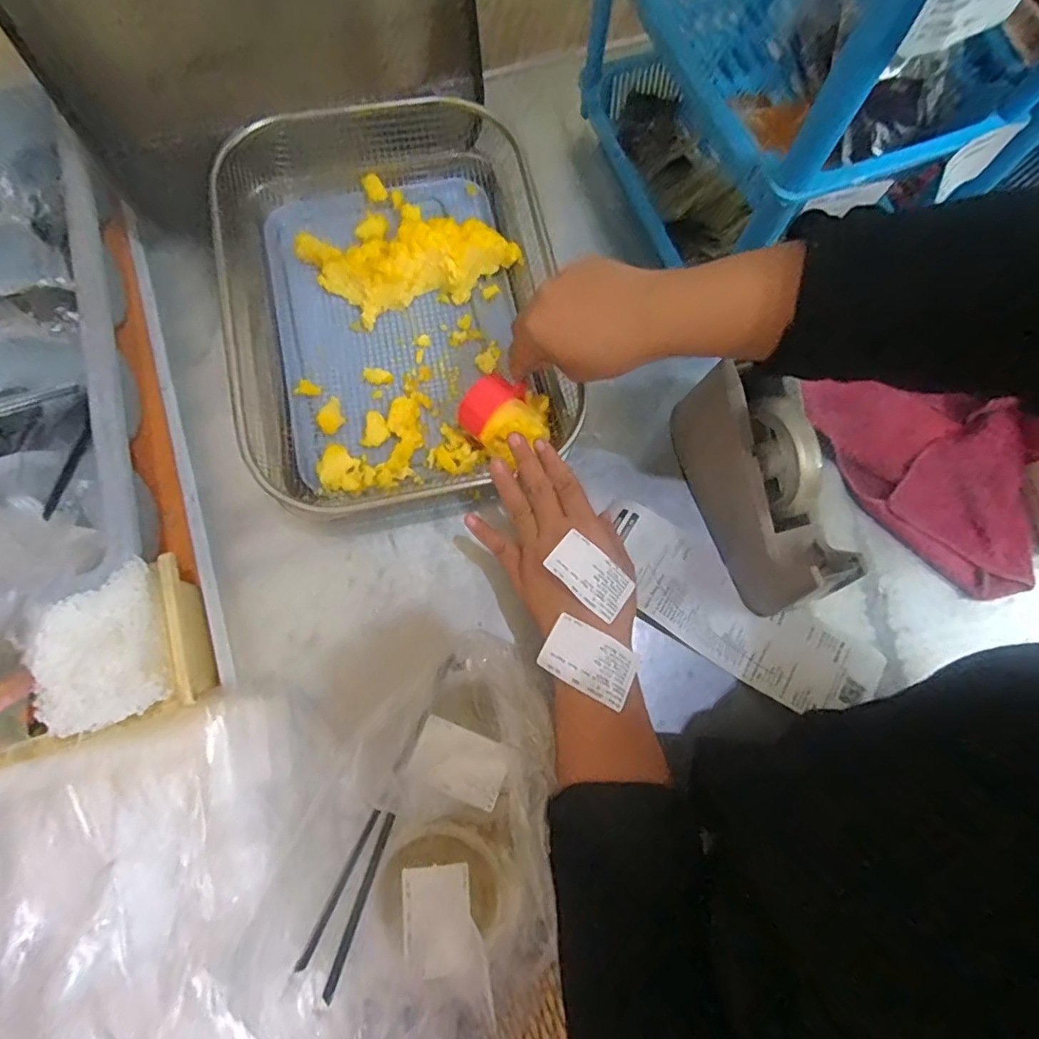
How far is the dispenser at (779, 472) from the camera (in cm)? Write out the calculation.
Edge pixels: (714, 366), (813, 599)
Actual size ≈ 20.5 cm
Size in pixels = √((813 − 714)² + (599 − 366)²) = 253 px
Focal length ≈ 570 px
Depth = focal length × actual size ÷ size in pixels = 570 × 20.5 ÷ 253 = 46.2 cm
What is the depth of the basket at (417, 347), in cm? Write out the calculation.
Edge pixels: (382, 101), (379, 519)
Actual size ≈ 38.0 cm
Size in pixels = √((382 − 379)² + (519 − 101)²) = 418 px
Depth = focal length × actual size ÷ size in pixels = 570 × 38.0 ÷ 418 = 51.8 cm
